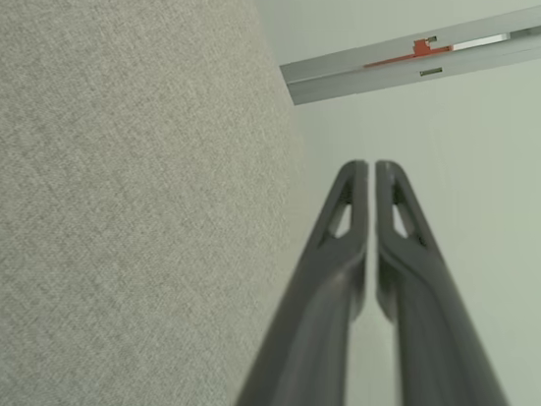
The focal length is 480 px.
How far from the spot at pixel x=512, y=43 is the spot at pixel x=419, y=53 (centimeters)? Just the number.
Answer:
14
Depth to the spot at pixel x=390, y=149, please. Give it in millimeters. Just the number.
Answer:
802
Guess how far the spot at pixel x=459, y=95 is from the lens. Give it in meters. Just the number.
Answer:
0.71
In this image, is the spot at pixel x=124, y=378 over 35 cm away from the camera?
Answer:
no
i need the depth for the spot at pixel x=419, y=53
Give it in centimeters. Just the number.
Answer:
69
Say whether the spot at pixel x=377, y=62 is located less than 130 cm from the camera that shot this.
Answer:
yes
